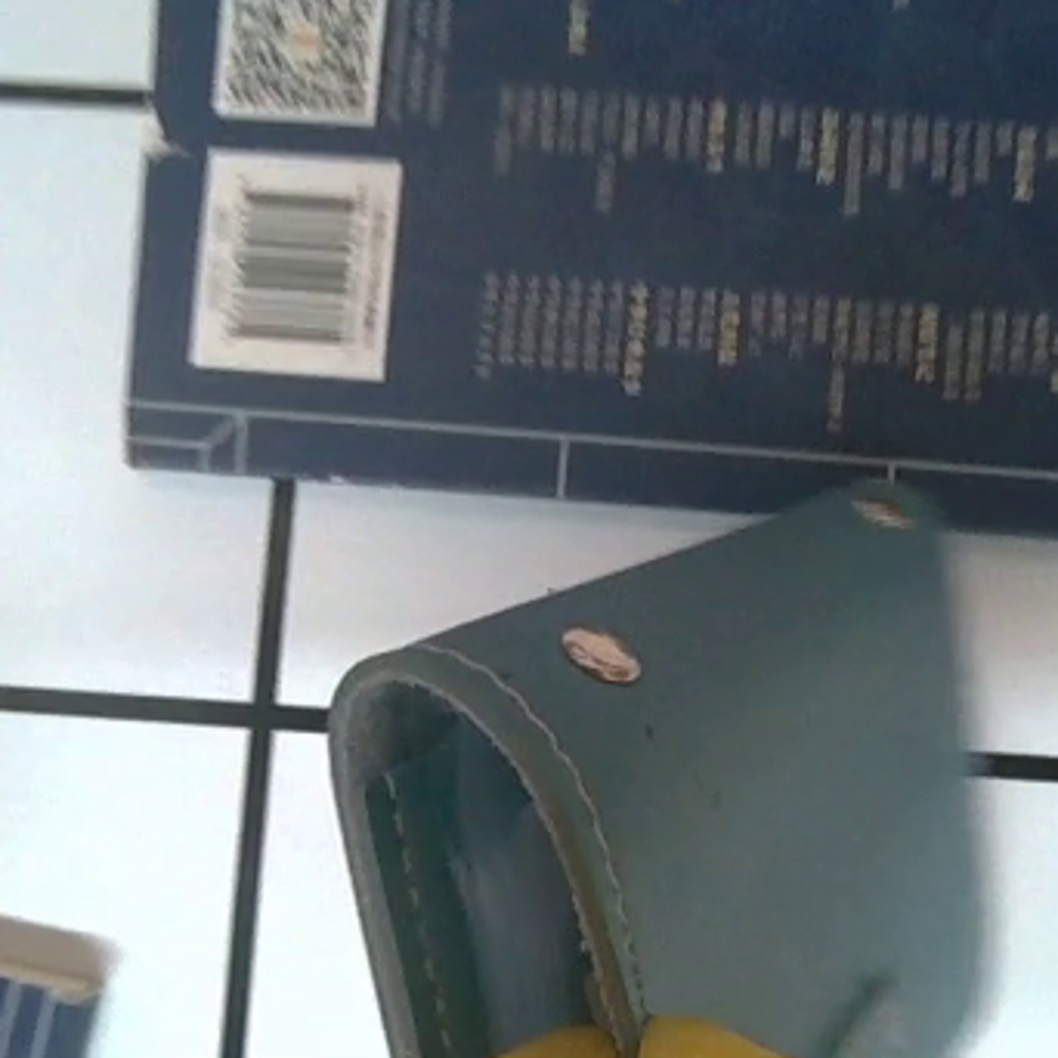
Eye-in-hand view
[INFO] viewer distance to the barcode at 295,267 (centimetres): 18
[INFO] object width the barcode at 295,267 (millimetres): 29
